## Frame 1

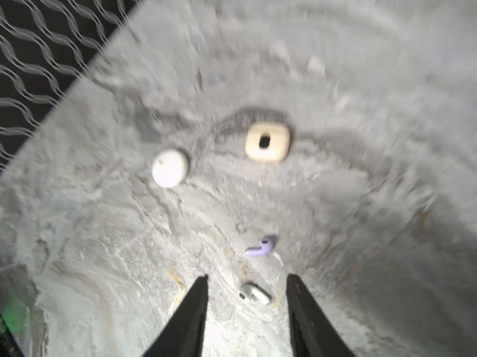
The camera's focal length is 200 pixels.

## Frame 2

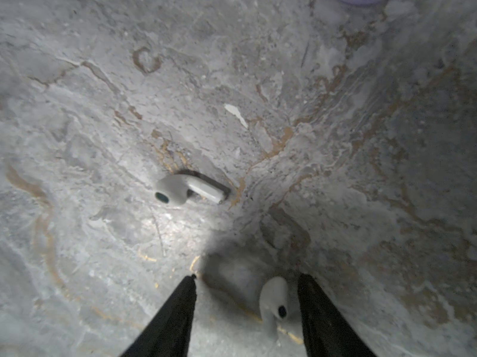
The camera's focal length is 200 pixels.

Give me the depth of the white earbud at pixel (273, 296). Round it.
about 10 centimetres
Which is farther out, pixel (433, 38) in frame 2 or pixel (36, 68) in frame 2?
pixel (36, 68) in frame 2
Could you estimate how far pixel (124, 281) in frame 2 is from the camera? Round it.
about 11 centimetres
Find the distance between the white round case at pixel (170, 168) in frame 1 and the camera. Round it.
about 26 centimetres
